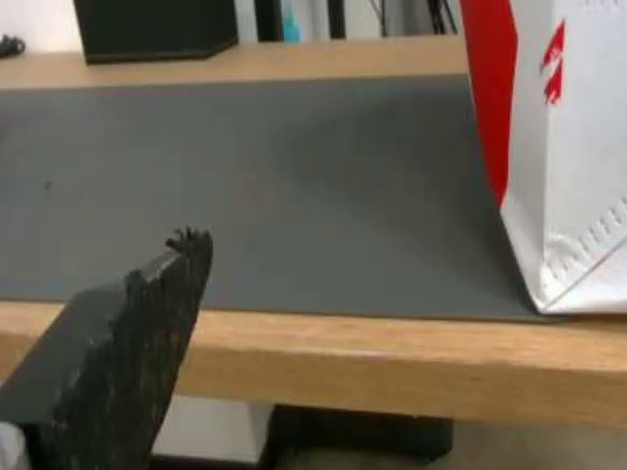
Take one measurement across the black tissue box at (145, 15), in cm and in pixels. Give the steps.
True span ~ 22.5 cm
Opposite edges: (79, 22), (234, 8)
Apparent span = sqrt((234 - 79)**2 + (22 - 8)**2) = 156 px
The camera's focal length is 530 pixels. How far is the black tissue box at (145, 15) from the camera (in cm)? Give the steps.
Depth = focal length * true span / apparent span = 530 * 22.5 / 156 = 76.4 cm
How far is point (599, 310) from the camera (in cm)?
24.5
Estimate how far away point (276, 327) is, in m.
0.262
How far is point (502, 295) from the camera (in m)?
0.269
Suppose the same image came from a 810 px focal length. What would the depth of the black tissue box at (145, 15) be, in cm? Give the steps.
Depth = focal length * true span / apparent span = 810 * 22.5 / 156 = 116.8 cm
